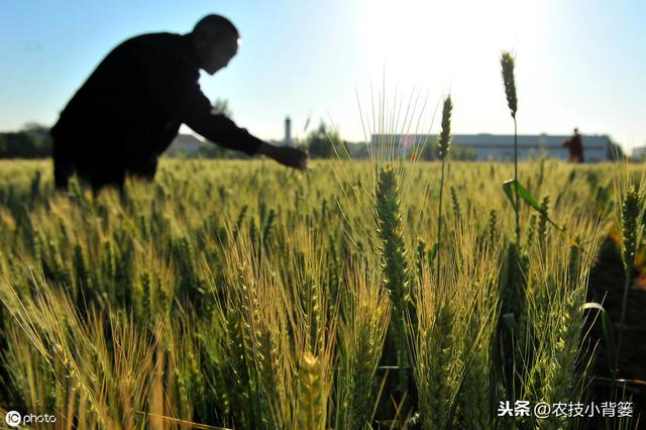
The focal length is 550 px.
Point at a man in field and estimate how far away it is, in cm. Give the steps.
Location: (150, 108)
Opposite edges: (54, 148), (235, 54)
Size in the image = sqrt((235 - 54)^2 + (148 - 54)^2) = 204 px
True size: about 84.0 cm
Depth = focal length * true size / size in the image = 550 * 84.0 / 204 = 226.5 cm
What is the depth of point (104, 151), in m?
2.430
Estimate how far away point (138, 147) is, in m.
2.497
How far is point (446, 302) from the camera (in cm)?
79.7
